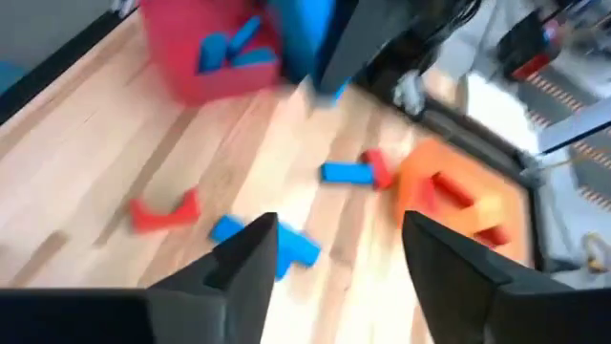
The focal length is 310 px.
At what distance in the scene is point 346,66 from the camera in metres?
0.132

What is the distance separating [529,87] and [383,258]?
10.311ft

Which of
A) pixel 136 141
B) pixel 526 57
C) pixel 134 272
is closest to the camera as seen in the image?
pixel 134 272

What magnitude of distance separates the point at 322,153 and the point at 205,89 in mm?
175

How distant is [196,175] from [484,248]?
12.90 inches

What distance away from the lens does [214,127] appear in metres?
0.388

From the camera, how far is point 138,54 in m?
0.385

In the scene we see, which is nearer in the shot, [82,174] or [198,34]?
[82,174]

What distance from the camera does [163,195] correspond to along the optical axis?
0.330 m

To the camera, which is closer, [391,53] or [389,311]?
[389,311]

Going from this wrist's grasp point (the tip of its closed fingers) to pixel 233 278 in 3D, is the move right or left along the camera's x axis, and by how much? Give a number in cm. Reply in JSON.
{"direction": "left", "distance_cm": 2.6}

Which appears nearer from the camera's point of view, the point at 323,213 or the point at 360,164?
the point at 323,213

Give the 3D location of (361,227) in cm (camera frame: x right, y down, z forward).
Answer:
(6.8, 7.2, 41.6)

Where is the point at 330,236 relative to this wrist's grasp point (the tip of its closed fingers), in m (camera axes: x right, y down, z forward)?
(0.015, 0.060, 0.283)

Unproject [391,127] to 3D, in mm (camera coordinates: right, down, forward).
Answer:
(137, -79, 523)

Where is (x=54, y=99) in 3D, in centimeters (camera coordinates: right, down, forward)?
(-27.1, -7.9, 32.3)

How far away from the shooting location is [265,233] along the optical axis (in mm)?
86

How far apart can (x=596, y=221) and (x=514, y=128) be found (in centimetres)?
256.9

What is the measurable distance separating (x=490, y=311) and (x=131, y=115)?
388mm

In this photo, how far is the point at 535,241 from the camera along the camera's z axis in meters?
0.545

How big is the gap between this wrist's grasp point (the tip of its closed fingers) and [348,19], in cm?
8.2

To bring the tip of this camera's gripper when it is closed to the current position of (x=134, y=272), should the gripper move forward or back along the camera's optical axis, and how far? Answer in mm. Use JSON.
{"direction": "forward", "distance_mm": 182}

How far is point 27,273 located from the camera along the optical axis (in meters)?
0.259

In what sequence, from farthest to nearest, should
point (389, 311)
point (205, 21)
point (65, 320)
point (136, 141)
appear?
point (205, 21) > point (389, 311) > point (136, 141) > point (65, 320)

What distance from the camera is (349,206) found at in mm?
422

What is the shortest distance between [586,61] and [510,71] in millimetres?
1728

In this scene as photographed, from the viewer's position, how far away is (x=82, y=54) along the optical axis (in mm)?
355
